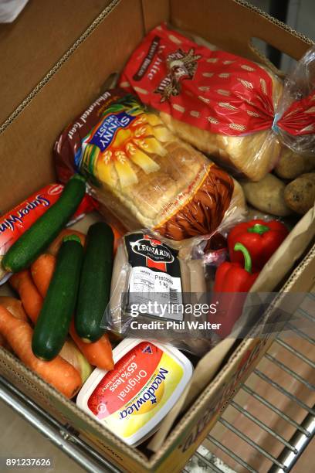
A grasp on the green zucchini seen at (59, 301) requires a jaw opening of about 4.1 cm.
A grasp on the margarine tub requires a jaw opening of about 11.1 cm.
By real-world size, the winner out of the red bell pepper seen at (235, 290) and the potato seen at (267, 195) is the red bell pepper.
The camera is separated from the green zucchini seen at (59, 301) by 110.6 cm.
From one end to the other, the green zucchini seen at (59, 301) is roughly 16.9 cm.
